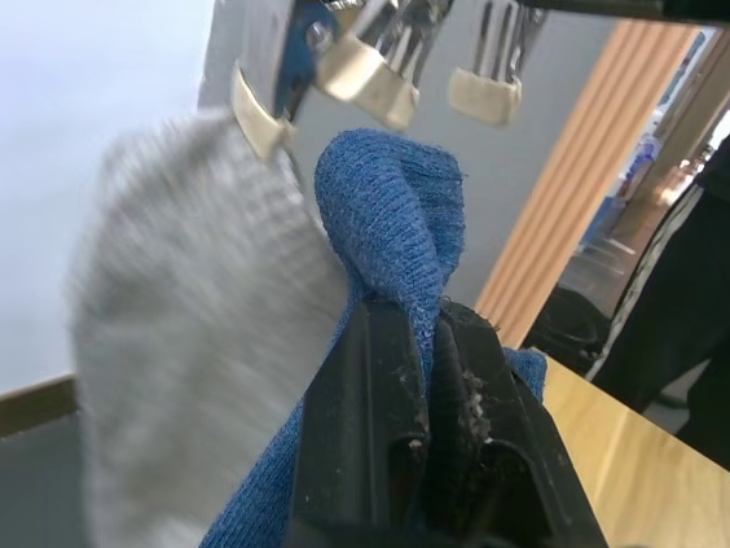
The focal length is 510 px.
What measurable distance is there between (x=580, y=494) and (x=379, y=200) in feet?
0.179

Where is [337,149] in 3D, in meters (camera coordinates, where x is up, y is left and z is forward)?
(0.025, 0.006, 0.101)

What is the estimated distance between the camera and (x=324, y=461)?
0.060m

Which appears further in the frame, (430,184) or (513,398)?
(430,184)

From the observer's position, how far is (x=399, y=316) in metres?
0.077

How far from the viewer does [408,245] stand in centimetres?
8.5

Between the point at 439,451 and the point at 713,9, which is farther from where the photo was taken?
the point at 713,9

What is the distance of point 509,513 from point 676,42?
1.256ft

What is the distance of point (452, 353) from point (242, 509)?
0.039 metres

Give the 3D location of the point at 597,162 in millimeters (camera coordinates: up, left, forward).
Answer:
(80, -166, 363)

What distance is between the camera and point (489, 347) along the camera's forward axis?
7.6cm

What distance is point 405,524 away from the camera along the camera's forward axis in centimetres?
6.1

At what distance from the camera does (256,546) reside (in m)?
0.073

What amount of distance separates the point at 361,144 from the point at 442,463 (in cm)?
6.1

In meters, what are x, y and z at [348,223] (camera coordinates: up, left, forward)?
(0.009, 0.003, 0.093)

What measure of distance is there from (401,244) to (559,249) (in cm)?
34.5

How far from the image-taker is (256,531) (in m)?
0.073

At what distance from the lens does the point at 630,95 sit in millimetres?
349

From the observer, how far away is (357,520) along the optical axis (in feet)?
0.185
